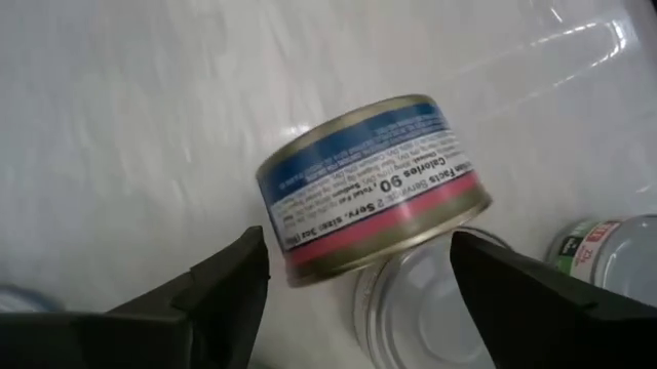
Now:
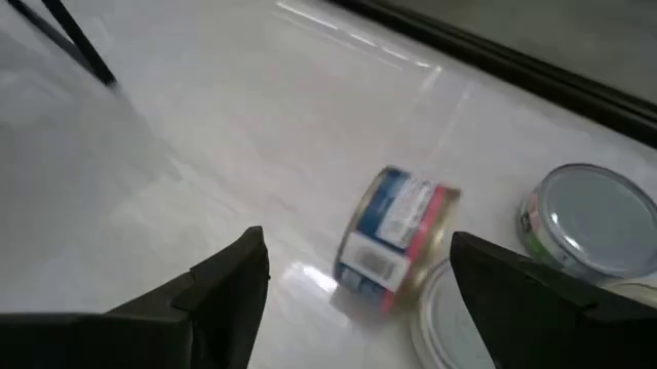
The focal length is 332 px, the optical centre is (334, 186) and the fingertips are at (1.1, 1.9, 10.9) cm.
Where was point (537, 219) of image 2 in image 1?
[588, 251]
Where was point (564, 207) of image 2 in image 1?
[632, 255]
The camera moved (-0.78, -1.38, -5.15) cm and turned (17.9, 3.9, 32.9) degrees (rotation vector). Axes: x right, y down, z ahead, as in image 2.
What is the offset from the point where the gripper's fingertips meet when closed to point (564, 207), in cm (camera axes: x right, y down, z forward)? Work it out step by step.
Same point in image 1: (632, 255)
Lens distortion: small
Corrected for the turn = (632, 255) rotated by (-17.9, -3.9, -32.9) degrees = (621, 187)
Parallax in x = 621 − 564 = 57 px
Pixels from centre = 621 − 334 = 287 px
Depth = (focal length × move right − pixels from centre × move ahead) ÷ parallax = (332 × (-0.78) − 287 × (-5.15)) ÷ 57 = (-258.96 − (-1478.05)) ÷ 57 = 1219.09 ÷ 57 = 21.4 cm
Right of the camera ≈ 15.0 cm
Down from the camera ≈ 1.4 cm
Offset = (right, down, depth) − fingertips = (15.0, 1.4, 21.4) − (1.1, 1.9, 10.9) = (13.9, -0.5, 10.5) cm
Between the fingers? no
